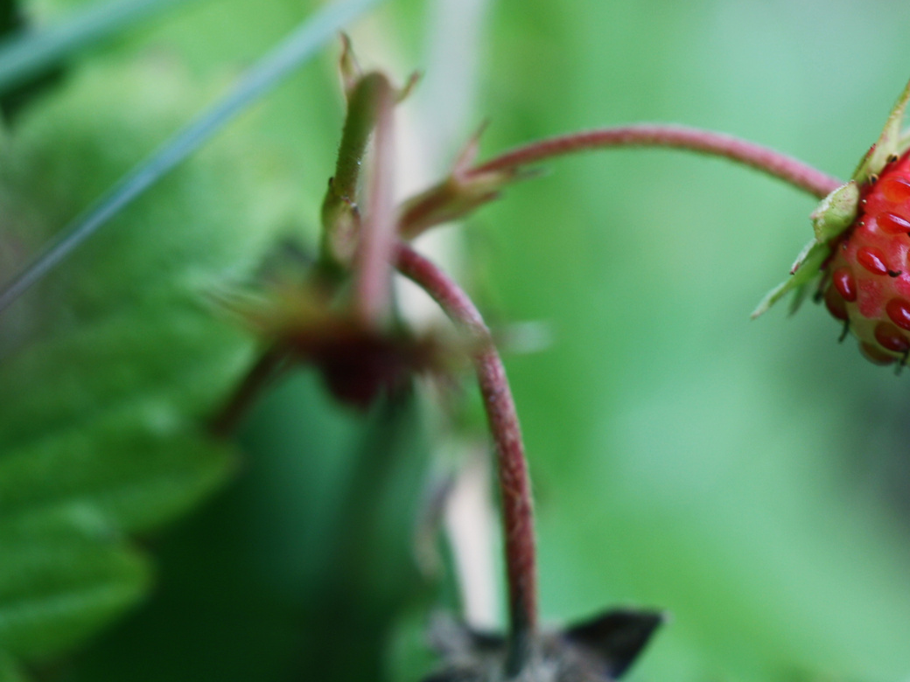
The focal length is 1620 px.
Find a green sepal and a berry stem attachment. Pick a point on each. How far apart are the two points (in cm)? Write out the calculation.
Green sepal: at (886, 141), depth ≈ 8.4 cm
Berry stem attachment: at (500, 440), depth ≈ 8.1 cm
Difference in the image plane ≈ 2.5 cm
Depth difference = 8.4 - 8.1 = 0.3 cm
Total distance = sqrt(difference in the image plane^2 + depth difference^2) = sqrt(2.5^2 + 0.3^2) = 2.5 cm
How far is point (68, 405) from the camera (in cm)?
10.5
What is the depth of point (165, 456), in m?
0.11
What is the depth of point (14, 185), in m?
0.10
